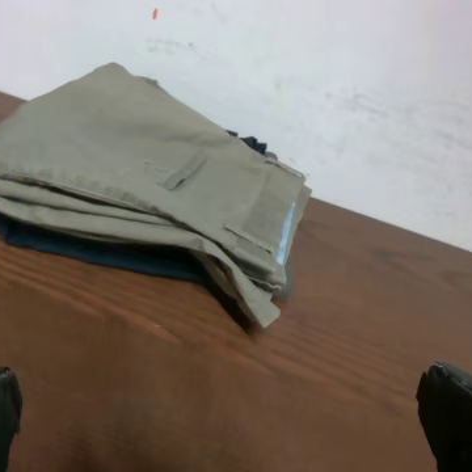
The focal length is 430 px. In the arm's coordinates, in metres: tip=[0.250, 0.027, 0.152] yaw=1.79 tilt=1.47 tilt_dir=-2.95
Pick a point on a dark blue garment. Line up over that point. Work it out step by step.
Dark blue garment: pixel (106, 252)
Going straight down, the gripper lands: below the image
Offset right in the image ~ -0.054 m
Offset up in the image ~ 0.241 m
Image right, in the arm's axes = (cos(yaw), sin(yaw)) = (cos(1.79), sin(1.79)) = (-0.217, 0.976)
Image up, in the arm's axes = (-sin(yaw), cos(yaw)) = (-0.976, -0.217)
Move = offset right * image right + offset up * image up = -0.054 * (-0.217, 0.976) + 0.241 * (-0.976, -0.217) = (-0.223, -0.105) m
Target = tip + move = (0.250, 0.027) + (-0.223, -0.105) = (0.027, -0.078) m
Distance to move = sqrt((-0.223)**2 + (-0.105)**2) = 0.246 m
Lined up before moving (within 0.02 m)? 0.246 >= 0.02, so no
